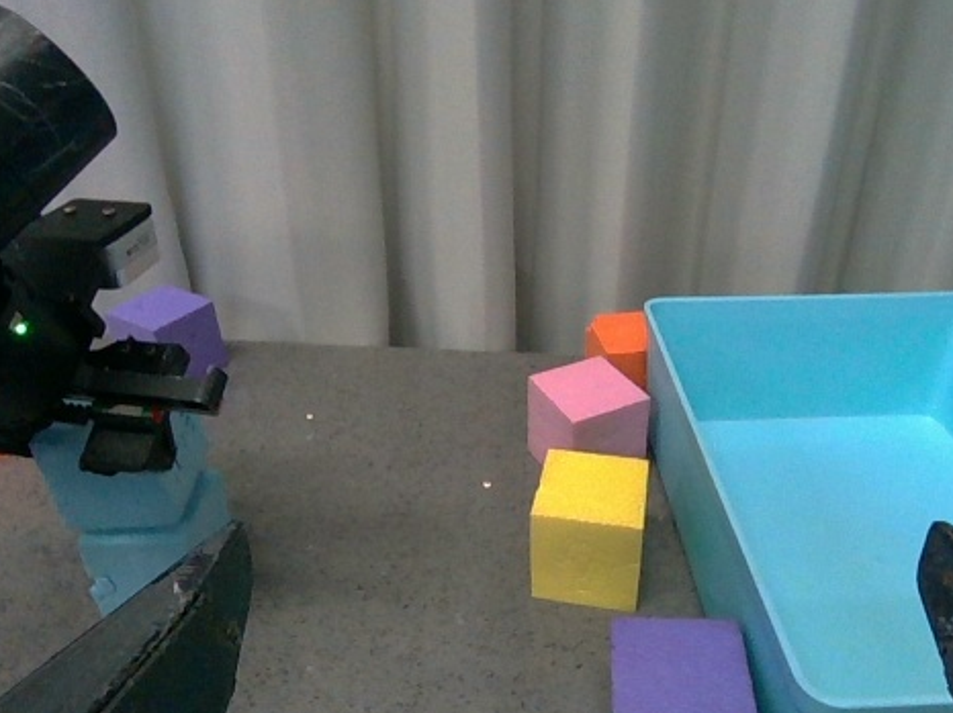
camera range to the purple cube at (x=679, y=677)	0.344 m.
the yellow cube at (x=590, y=505) - width	0.059 m.
est. length of the yellow cube at (x=590, y=505)	0.084 m.
the teal bin at (x=825, y=428) z-depth	0.601 m.
